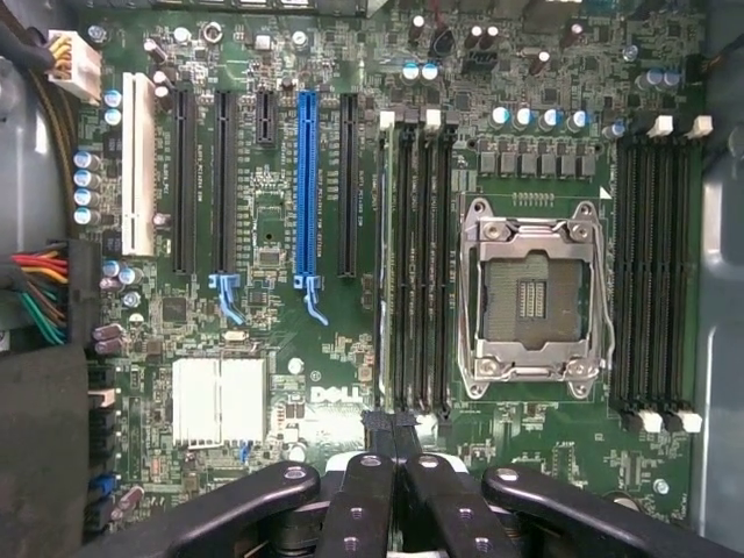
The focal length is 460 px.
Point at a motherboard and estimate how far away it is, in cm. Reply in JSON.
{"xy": [424, 212], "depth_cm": 23.3}
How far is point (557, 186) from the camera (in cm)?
23.6
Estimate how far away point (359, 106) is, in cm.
23.2
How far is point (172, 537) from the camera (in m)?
0.08
